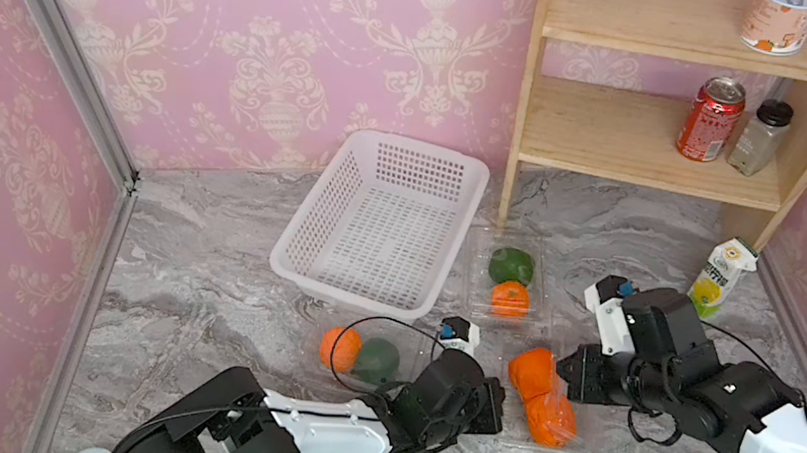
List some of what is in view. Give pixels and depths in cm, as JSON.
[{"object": "wooden shelf", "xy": [569, 131], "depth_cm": 99.7}, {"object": "red soda can", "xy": [709, 120], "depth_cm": 88.3}, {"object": "white orange cup", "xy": [784, 9], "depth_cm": 71.8}, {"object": "glass spice jar", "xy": [757, 146], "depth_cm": 89.1}, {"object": "white plastic basket", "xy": [386, 221], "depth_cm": 114.2}]
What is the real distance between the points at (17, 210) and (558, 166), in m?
0.801
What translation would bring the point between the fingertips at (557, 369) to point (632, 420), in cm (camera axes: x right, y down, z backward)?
5.5, 3.4, 11.0
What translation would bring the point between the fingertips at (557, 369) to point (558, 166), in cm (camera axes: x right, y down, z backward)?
3.7, -27.6, -14.4
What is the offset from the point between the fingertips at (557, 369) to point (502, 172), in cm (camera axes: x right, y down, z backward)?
-4.0, -26.9, -18.7
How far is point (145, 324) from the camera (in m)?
1.025
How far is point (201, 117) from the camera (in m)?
1.165
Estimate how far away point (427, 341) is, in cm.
80.0
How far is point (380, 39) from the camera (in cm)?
103.7
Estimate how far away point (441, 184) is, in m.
1.150
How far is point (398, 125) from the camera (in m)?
1.185
